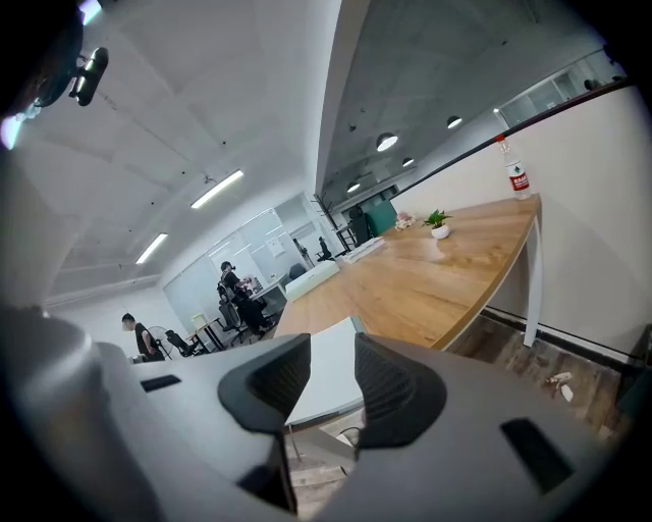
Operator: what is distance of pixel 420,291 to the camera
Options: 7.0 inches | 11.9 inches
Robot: 11.9 inches
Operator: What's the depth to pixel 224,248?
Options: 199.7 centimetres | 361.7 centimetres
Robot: 361.7 centimetres
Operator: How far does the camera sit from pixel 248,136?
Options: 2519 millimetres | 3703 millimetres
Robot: 2519 millimetres
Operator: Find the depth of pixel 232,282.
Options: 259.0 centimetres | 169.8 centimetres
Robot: 259.0 centimetres
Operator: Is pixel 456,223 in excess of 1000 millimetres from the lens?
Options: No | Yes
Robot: No
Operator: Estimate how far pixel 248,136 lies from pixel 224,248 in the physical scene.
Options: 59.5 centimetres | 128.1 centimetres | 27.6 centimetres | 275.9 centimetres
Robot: 275.9 centimetres
